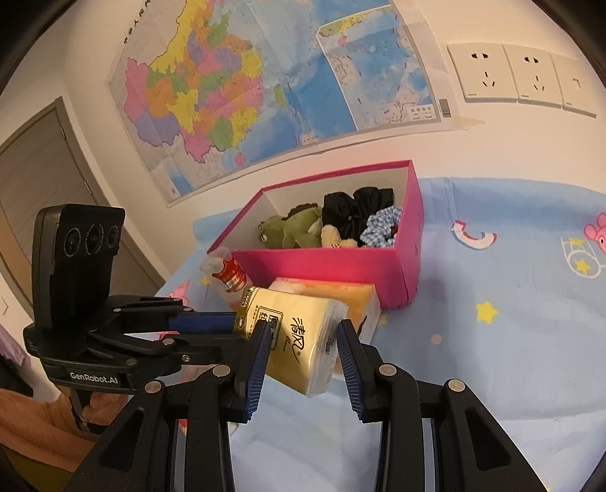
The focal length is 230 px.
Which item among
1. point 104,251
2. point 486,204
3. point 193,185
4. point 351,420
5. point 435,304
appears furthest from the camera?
point 193,185

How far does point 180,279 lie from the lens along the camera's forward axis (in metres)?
0.54

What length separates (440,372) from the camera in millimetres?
158

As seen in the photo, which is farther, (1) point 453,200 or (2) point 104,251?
(1) point 453,200

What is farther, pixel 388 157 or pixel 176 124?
pixel 176 124

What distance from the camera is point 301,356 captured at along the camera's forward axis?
0.11 meters

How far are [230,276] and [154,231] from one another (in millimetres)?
1105

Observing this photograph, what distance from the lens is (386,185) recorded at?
0.33 meters

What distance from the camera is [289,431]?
16.9cm

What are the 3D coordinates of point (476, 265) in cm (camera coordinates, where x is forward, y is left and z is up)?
(22.8, -21.2, -1.9)

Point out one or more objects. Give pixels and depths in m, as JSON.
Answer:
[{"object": "pack", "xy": [299, 341], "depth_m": 0.112}, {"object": "map", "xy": [265, 87], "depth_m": 0.346}]

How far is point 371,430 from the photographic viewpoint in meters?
0.14

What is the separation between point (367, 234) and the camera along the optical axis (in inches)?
11.37

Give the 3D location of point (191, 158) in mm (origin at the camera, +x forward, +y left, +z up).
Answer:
(564, 304, 247)

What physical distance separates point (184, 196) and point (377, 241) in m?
0.68

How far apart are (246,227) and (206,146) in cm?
27.4

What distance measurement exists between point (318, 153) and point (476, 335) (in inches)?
14.45

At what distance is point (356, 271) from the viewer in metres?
0.22
